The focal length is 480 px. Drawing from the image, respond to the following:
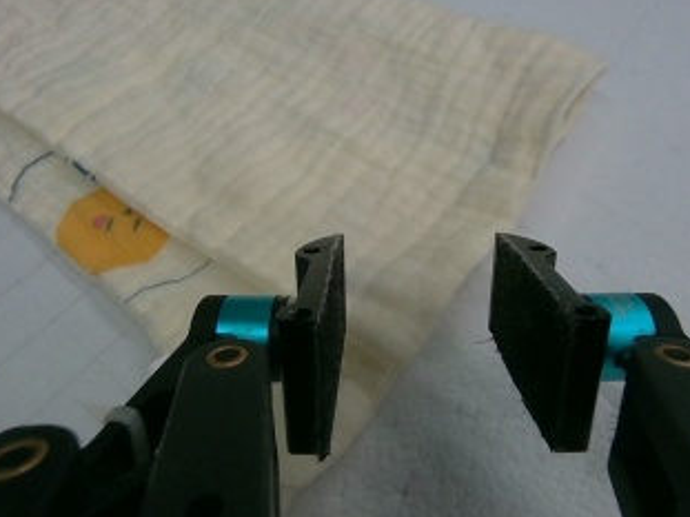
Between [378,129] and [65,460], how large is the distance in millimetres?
139

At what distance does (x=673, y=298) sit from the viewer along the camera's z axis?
12.5cm

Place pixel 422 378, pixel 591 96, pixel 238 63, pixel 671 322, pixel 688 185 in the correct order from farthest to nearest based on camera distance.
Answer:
1. pixel 238 63
2. pixel 591 96
3. pixel 688 185
4. pixel 422 378
5. pixel 671 322

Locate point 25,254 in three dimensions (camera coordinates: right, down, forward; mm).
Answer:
(-97, -1, 151)

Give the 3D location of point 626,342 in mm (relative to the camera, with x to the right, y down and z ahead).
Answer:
(43, 13, 72)

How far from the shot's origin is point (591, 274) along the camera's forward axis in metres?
0.131

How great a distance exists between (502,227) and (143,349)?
100 millimetres

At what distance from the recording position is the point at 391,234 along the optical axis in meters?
0.143

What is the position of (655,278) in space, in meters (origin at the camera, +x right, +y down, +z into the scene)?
(0.086, 0.006, 0.129)

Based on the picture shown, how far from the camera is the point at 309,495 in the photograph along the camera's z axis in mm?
108

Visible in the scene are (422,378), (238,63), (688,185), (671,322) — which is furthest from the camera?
(238,63)

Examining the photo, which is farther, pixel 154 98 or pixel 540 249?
pixel 154 98

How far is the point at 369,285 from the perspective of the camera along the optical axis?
12.8 cm

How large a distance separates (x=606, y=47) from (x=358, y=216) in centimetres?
12.5

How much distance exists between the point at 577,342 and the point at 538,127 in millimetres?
103

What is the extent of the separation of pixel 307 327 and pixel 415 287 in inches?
2.50

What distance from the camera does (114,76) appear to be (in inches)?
7.55

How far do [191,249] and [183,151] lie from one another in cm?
4.1

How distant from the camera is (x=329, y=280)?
3.34 inches

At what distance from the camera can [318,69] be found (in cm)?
18.5

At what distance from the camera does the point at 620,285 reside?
129 mm

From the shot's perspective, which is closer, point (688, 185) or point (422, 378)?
point (422, 378)
